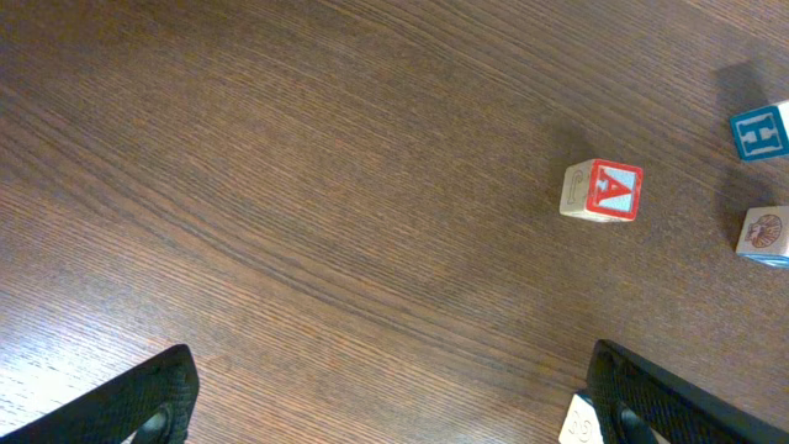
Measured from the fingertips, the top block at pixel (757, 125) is 28 cm away.
